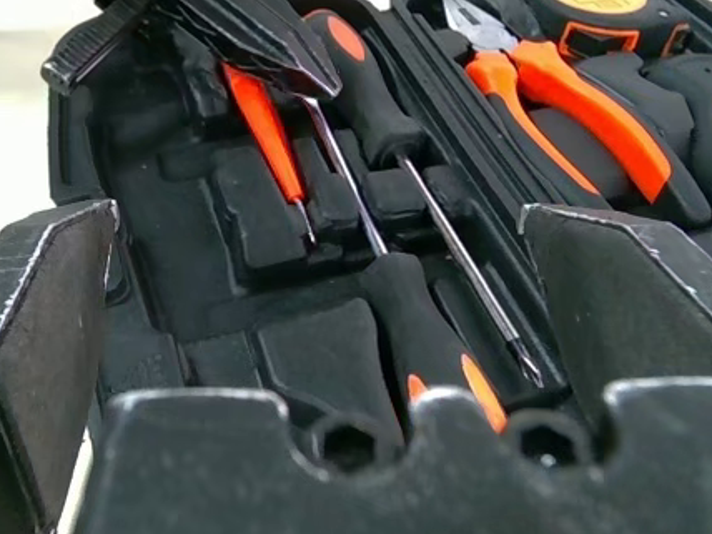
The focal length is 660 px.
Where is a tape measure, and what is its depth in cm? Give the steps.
Position in the image: (589, 7)
Opposite edges: (533, 11), (684, 11)
Size in the image = 684 − 533 = 151 px
Physical size ≈ 6.5 cm
Distance from the camera = focal length × physical size ÷ size in the image = 660 × 6.5 ÷ 151 = 28.4 cm
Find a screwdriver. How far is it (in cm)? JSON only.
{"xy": [248, 90], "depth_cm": 25.0}
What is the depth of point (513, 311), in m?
0.20
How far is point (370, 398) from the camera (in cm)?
17.6
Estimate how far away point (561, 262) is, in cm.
9.1
